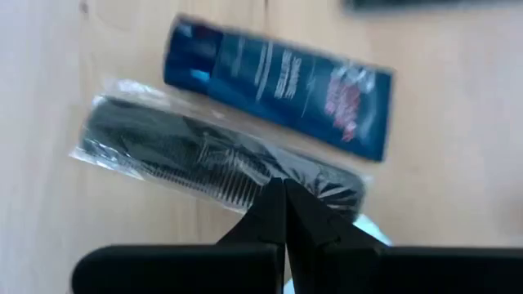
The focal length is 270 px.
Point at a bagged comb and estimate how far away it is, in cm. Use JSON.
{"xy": [145, 141], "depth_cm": 11.7}
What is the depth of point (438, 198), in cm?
13.0
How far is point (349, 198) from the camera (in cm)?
12.3
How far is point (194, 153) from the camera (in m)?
0.118
